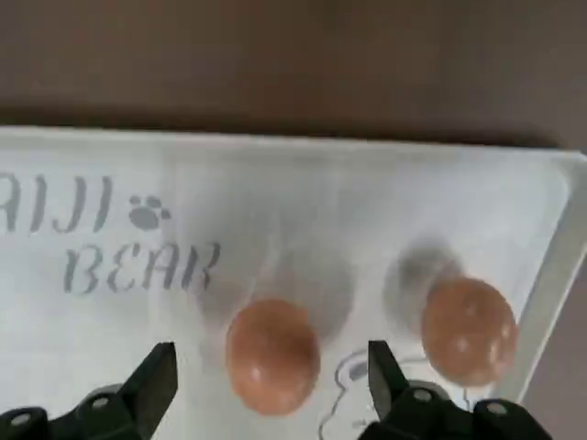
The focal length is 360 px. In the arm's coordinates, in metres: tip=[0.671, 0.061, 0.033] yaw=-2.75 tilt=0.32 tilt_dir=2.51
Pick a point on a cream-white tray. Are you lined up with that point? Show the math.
Cream-white tray: at (303, 201)
Spot straight below the gripper: (275, 345)
Error right in the picture ~ 0.018 m
Error up in the picture ~ 0.059 m
Picture right, in the arm's axes = (cos(yaw), sin(yaw)) = (cos(-2.75), sin(-2.75)) = (-0.924, -0.382)
Picture up, in the arm's axes = (-sin(yaw), cos(yaw)) = (0.382, -0.924)
Move = error right * picture right + error up * picture up = 0.018 * (-0.924, -0.382) + 0.059 * (0.382, -0.924) = (0.006, -0.061) m
Goal = tip + move = (0.671, 0.061) + (0.006, -0.061) = (0.677, 0.000) m
Length of the move = sqrt(0.006**2 + (-0.061)**2) = 0.061 m
Lined up (within 0.02 m)? 0.061 >= 0.02, so no
